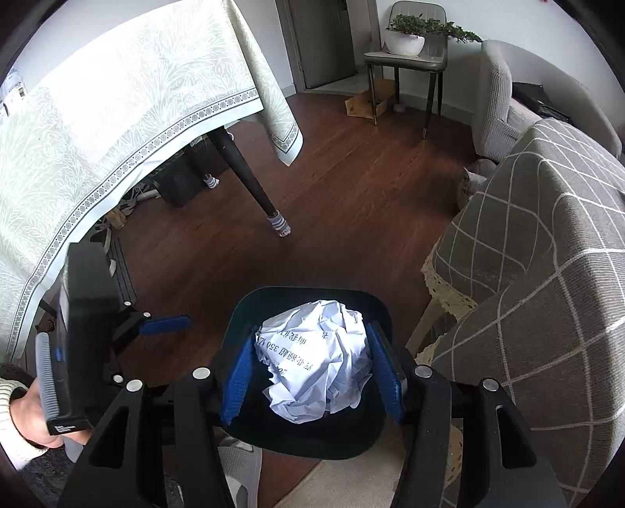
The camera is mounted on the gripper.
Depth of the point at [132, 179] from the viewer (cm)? ~29.0 centimeters
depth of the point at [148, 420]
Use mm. ~51 millimeters
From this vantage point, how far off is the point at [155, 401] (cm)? ~6.1 centimeters
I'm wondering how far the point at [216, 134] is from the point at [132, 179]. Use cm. ~24.3 centimeters
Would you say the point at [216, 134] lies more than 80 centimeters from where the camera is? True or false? False
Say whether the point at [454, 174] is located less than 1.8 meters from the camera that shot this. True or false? True
